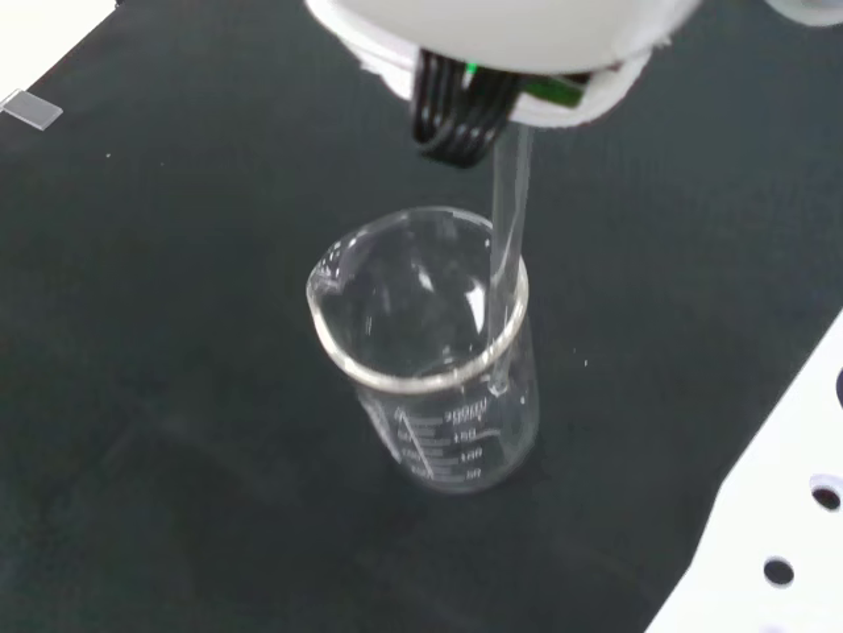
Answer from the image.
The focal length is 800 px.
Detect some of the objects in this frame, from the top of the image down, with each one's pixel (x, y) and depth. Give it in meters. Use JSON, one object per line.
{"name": "white perforated plate", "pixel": [34, 34], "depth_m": 0.539}
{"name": "clear glass beaker", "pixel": [399, 303], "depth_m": 0.297}
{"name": "white perforated plate", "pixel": [768, 558], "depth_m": 0.283}

